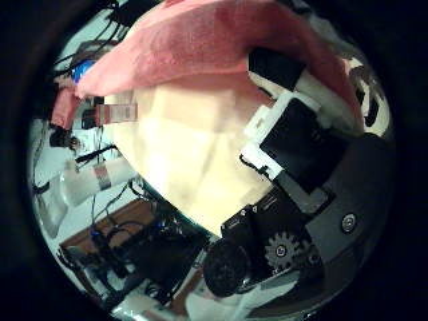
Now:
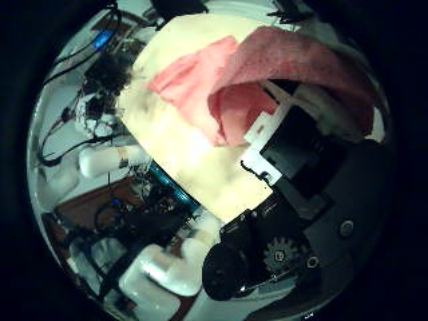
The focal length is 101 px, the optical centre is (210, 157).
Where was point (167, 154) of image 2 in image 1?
[143, 158]
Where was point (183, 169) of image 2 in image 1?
[167, 177]
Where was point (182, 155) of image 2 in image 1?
[158, 153]
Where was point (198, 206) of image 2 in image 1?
hidden
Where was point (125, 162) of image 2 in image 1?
[107, 182]
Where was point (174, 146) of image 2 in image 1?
[146, 142]
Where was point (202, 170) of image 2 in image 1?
[195, 173]
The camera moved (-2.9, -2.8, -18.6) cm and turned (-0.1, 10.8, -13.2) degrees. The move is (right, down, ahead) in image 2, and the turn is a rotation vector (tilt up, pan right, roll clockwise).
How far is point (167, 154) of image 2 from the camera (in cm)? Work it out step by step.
Match in image 1: (143, 158)
Lens distortion: too large to triangulate
Depth ~ 36.7 cm
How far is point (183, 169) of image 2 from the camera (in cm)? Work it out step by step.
Match in image 1: (167, 177)
Lens distortion: small
With the camera's turn undone = (167, 177) rotated by (0.1, -10.8, 13.2) degrees = (138, 165)
Parallax in x = 138 - 183 = -45 px
Pixels from centre = 138 - 210 = -72 px
Depth = (focal length * move right - pixels from centre * move ahead) / parallax = (101 * (-2.9) - (-72) * (-18.6)) / (-45) = (-292.9 - 1339.2) / (-45) = -1632.1 / (-45) = 36.3 cm
